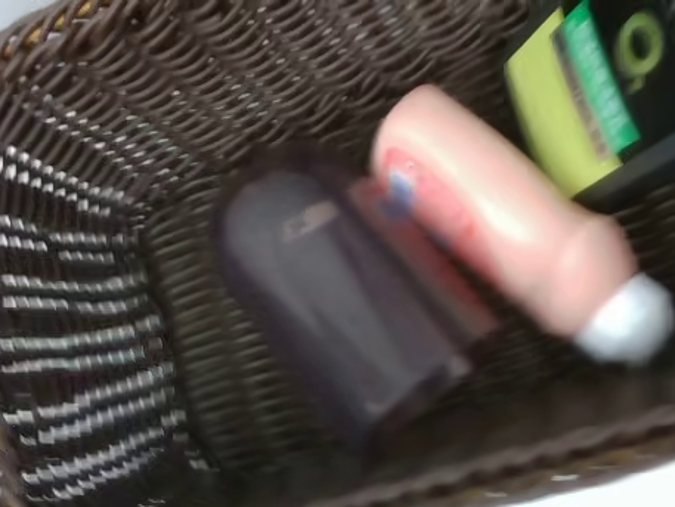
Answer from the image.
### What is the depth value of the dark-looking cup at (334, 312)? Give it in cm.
About 31.0 cm.

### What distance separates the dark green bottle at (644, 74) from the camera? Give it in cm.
About 24.8 cm.

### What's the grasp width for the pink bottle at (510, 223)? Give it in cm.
About 3.7 cm.

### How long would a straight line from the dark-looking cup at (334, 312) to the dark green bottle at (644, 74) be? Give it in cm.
About 12.4 cm.

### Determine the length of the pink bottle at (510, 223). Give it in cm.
About 12.1 cm.

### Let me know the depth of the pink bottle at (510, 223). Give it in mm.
About 290 mm.

